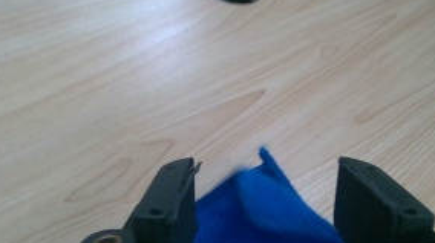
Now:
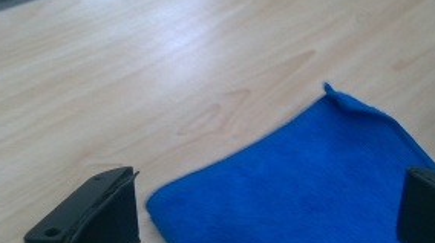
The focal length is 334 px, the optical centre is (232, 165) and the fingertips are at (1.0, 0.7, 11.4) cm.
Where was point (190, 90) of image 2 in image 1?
[97, 136]
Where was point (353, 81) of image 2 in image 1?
[306, 135]
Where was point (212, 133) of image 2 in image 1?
[111, 202]
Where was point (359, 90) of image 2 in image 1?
[312, 148]
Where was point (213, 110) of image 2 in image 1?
[121, 167]
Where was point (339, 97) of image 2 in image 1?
[275, 167]
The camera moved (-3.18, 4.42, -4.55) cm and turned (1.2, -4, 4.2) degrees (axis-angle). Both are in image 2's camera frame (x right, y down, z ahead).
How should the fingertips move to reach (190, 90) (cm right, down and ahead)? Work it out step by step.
Match in image 1: (97, 136)
Lens distortion: small
With the camera's turn undone = (97, 136) rotated by (-1.2, 4, -4.2) degrees = (122, 153)
Parallax in x = 122 - 190 = -68 px
Pixels from centre = 122 - 232 = -110 px
Depth = (focal length * move right - pixels from centre * move ahead) / parallax = (334 * (-3.18) - (-110) * (-4.55)) / (-68) = (-1062.12 - 500.5) / (-68) = -1562.62 / (-68) = 23.0 cm
Right of the camera = (x - centre x) * depth / focal length = (190 - 232) * 23.0 / 334 = -2.9 cm
Down from the camera = (y - centre y) * depth / focal length = (90 - 165) * 23.0 / 334 = -5.2 cm
Offset = (right, down, depth) - fingertips = (-2.9, -5.2, 23.0) - (1.0, 0.7, 11.4) = (-3.9, -5.9, 11.6) cm
If I closed now, would that point be between the fingertips? no
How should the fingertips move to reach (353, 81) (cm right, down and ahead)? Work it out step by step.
Match in image 1: (306, 135)
Lens distortion: small
With the camera's turn undone = (306, 135) rotated by (-1.2, 4, -4.2) degrees = (329, 135)
Parallax in y = 135 - 81 = 54 px
Pixels from centre = 135 - 165 = -30 px
Depth = (focal length * move down - pixels from centre * move ahead) / parallax = (334 * 4.42 - (-30) * (-4.55)) / 54 = (1476.28 - 136.5) / 54 = 1339.78 / 54 = 24.8 cm
Right of the camera = (x - centre x) * depth / focal length = (353 - 232) * 24.8 / 334 = 9.0 cm
Down from the camera = (y - centre y) * depth / focal length = (81 - 165) * 24.8 / 334 = -6.2 cm
Offset = (right, down, depth) - fingertips = (9.0, -6.2, 24.8) - (1.0, 0.7, 11.4) = (8.0, -6.9, 13.4) cm
If I closed now, would that point be between the fingertips? no
